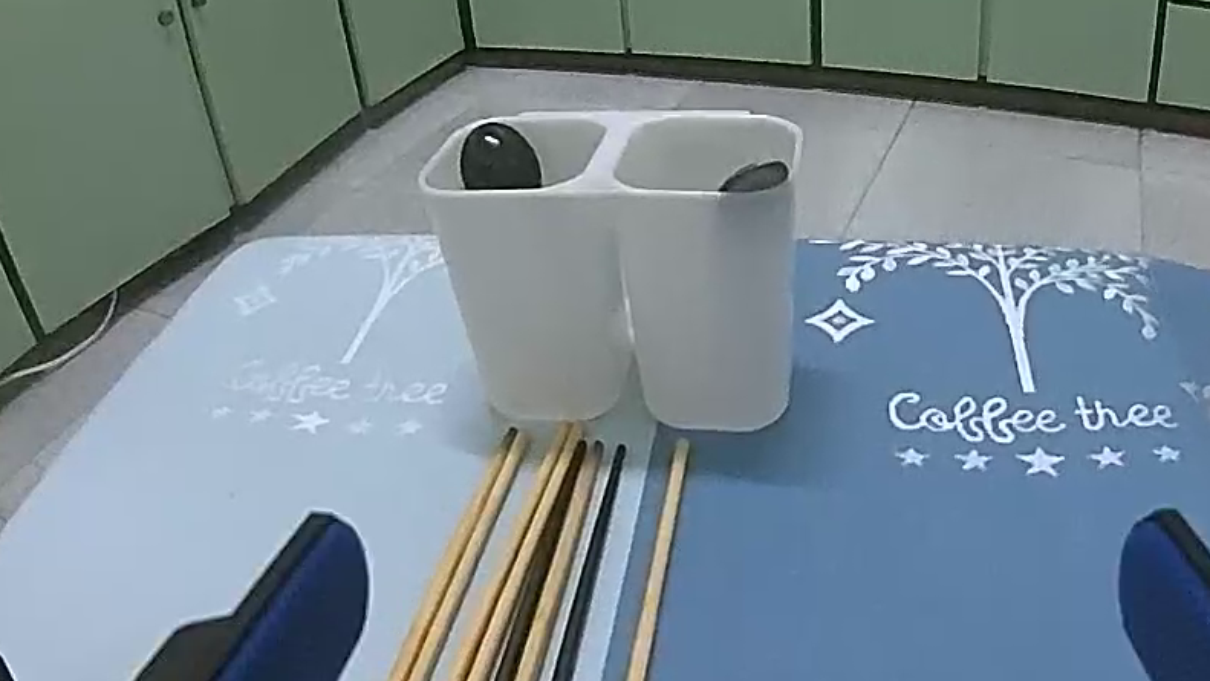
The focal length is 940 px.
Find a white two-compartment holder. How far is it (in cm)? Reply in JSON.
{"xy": [627, 256], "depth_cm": 36.5}
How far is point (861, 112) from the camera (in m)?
1.958
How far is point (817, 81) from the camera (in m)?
2.062
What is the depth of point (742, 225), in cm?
34.8
